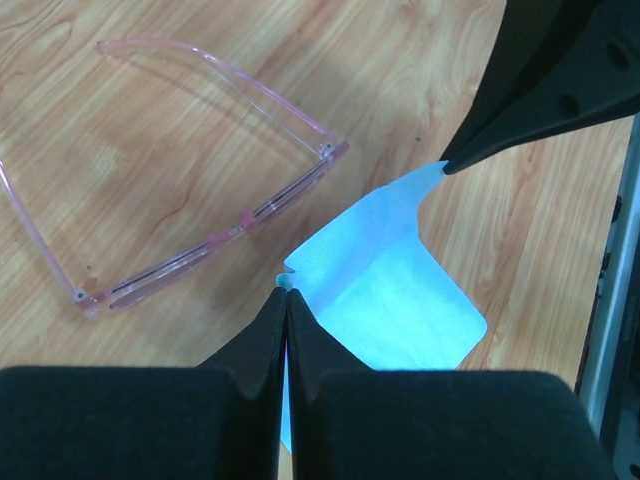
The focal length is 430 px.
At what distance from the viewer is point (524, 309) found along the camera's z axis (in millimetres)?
271

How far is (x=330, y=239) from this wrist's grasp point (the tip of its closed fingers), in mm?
48

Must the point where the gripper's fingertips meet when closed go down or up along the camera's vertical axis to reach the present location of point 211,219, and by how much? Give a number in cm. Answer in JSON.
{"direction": "up", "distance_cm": 3.1}

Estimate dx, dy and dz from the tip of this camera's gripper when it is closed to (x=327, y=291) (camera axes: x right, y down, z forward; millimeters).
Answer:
(15, 2, 40)

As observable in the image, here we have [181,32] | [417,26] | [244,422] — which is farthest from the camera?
[417,26]

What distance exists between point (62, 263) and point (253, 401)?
19.2 cm

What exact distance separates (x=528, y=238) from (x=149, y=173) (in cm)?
23.8

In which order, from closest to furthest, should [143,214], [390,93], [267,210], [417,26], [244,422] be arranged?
1. [244,422]
2. [143,214]
3. [267,210]
4. [390,93]
5. [417,26]

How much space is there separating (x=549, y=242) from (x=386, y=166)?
0.400 feet

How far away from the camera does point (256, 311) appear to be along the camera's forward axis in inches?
8.59

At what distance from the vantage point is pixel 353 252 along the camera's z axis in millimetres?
194

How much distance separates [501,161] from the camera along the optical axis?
0.306m

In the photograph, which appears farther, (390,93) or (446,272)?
(390,93)

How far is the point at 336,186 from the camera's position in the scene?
257mm

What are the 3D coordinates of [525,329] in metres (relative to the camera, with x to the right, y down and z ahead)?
(0.122, 0.054, 0.267)

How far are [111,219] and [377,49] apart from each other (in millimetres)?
212

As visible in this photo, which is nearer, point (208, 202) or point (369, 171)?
point (208, 202)

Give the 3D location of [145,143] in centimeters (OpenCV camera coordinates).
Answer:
(-9.5, -5.2, 22.7)

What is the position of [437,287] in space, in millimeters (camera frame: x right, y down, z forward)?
(67, 27, 254)

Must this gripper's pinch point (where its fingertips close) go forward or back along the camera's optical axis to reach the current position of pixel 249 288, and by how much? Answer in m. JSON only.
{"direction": "forward", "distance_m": 0.072}

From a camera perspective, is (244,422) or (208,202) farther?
(208,202)

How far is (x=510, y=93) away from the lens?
160mm

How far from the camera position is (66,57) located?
0.750 ft

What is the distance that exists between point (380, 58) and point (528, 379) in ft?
0.989

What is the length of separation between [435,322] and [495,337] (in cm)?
4.1

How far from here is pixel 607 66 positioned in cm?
12.0

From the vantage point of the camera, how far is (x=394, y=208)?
20.8 centimetres
